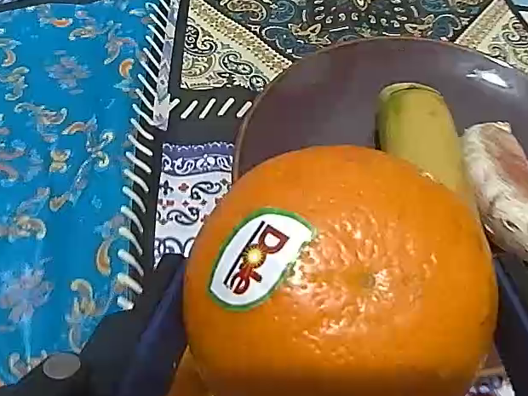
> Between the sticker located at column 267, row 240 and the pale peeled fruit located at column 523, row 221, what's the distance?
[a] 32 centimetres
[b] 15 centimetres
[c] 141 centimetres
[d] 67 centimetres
b
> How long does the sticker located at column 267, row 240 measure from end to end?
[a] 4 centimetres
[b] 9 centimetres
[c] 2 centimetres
c
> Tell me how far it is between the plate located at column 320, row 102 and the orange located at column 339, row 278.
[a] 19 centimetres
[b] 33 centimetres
a
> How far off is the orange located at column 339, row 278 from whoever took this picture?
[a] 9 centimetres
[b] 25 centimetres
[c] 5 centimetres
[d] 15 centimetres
a
